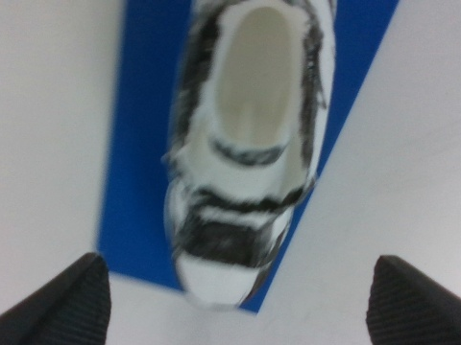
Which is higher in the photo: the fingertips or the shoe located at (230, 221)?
The shoe located at (230, 221).
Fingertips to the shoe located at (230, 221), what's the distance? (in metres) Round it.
Approx. 0.05 m.
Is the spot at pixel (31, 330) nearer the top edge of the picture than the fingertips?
No.
